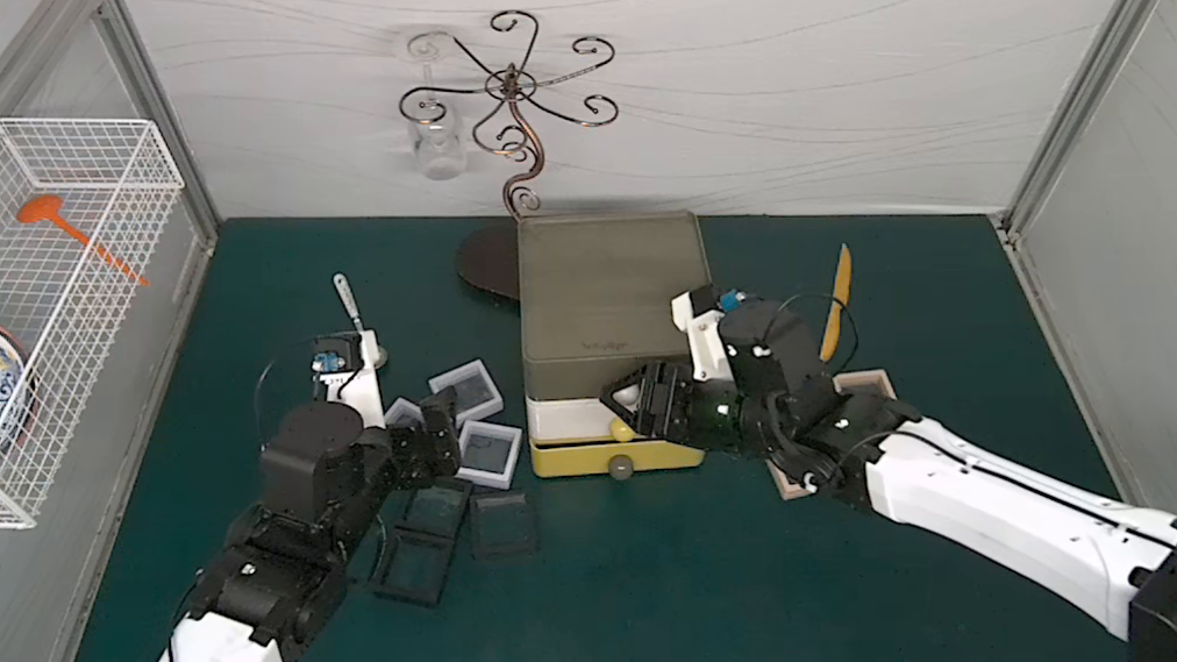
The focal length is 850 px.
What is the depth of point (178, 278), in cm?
120.3
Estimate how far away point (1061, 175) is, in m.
1.174
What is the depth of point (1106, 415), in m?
1.083
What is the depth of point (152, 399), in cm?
110.5
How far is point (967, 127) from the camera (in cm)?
115.1
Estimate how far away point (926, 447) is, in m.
0.573
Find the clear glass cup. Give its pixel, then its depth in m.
(441, 158), 1.055 m
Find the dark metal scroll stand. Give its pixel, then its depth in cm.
(504, 129), 86.0 cm
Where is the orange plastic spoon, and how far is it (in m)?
(44, 208), 0.798 m
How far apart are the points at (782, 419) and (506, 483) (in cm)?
41.7
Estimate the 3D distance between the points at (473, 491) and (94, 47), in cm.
67.8
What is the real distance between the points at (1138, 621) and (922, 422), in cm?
18.8
